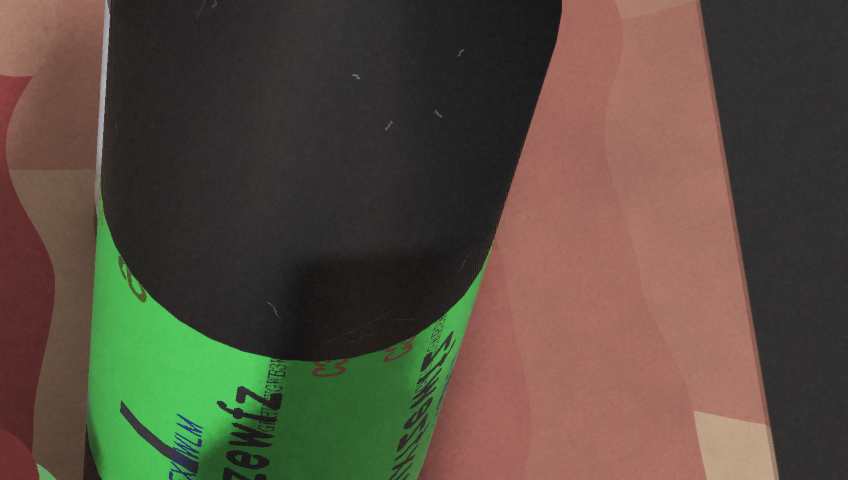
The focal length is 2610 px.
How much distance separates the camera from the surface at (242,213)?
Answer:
approx. 50.6 cm
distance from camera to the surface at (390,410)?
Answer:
approx. 58.9 cm
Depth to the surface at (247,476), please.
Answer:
approx. 60.3 cm
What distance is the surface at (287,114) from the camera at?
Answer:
approx. 48.1 cm
